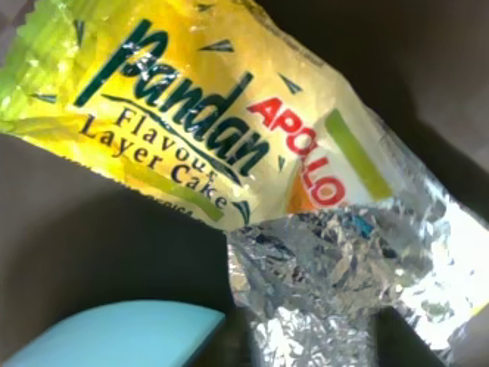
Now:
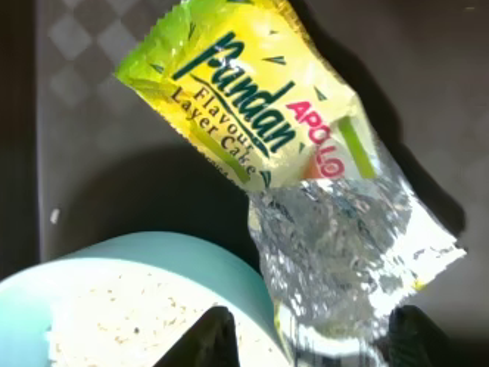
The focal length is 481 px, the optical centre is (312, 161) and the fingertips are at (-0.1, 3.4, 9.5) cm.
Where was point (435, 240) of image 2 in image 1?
out of view
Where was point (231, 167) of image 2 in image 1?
[195, 203]
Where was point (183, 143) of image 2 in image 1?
[119, 188]
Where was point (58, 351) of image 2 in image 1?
out of view
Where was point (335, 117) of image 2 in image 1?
[318, 113]
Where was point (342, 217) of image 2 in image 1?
[357, 239]
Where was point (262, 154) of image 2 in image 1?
[231, 180]
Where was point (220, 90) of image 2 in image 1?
[151, 106]
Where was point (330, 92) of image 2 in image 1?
[304, 78]
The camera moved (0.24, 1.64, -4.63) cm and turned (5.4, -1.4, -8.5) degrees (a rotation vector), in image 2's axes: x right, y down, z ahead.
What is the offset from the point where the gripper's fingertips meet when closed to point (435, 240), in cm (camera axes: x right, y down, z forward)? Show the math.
In image 1: out of view, so can't triangulate
Estimated depth ≈ 15.9 cm
Right of the camera = (x − centre x) × depth ÷ focal length = (435 − 312) × 15.9 ÷ 481 = 4.1 cm
Down from the camera = (y − centre y) × depth ÷ focal length = (240 − 161) × 15.9 ÷ 481 = 2.6 cm
Offset = (right, down, depth) − fingertips = (4.1, 2.6, 15.9) − (-0.1, 3.4, 9.5) = (4.2, -0.8, 6.4) cm
Would closing now pinch that exact spot? no
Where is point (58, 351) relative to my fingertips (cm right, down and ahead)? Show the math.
In image 1: out of view, so can't triangulate
Estimated depth ≈ 18.1 cm
Right of the camera ≈ -9.7 cm
Down from the camera ≈ 7.2 cm
Offset = (right, down, depth) − fingertips = (-9.7, 7.2, 18.1) − (-0.1, 3.4, 9.5) = (-9.6, 3.8, 8.6) cm
Would closing now pinch that exact spot? no
